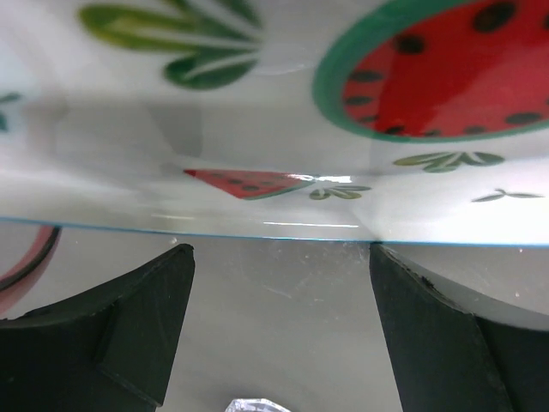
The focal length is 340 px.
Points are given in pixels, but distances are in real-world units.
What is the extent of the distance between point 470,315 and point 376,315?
0.319ft

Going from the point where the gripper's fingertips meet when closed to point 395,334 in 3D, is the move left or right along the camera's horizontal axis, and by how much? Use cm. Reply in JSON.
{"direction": "right", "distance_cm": 3.9}

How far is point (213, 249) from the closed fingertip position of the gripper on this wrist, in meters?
0.037

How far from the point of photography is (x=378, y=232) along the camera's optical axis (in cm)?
13.8

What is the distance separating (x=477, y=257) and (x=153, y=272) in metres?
0.124

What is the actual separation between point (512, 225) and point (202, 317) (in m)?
0.159

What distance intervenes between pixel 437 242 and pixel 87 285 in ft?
0.648

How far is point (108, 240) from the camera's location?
7.12 inches

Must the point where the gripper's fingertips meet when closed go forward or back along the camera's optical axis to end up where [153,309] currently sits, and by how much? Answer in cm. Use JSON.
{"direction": "back", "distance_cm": 4.6}

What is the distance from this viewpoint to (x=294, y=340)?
18.4cm

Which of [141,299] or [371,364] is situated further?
[371,364]

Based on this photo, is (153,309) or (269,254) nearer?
(153,309)

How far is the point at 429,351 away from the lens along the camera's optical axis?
0.088m

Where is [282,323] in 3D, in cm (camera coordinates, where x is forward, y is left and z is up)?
(18.0, -0.2, -6.3)

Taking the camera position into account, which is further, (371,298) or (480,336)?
(371,298)

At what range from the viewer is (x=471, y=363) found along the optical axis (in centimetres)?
6.8

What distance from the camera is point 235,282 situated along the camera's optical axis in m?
0.173

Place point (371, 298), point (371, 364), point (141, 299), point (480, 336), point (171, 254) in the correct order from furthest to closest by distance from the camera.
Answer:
point (371, 364) → point (371, 298) → point (171, 254) → point (141, 299) → point (480, 336)

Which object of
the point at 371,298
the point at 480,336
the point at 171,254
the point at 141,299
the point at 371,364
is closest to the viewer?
the point at 480,336

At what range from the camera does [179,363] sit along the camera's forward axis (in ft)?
0.727

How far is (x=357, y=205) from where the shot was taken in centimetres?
12.7

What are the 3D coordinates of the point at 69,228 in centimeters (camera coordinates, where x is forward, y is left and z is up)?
(18.3, 11.6, -1.2)

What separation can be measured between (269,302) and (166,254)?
0.069 meters

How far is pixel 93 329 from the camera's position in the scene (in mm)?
71

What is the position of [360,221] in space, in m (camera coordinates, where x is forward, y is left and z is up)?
(0.135, -0.033, -0.006)

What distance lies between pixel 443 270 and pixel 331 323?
61 millimetres

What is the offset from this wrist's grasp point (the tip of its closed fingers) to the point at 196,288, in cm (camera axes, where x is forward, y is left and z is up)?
(3.3, 4.6, -2.6)
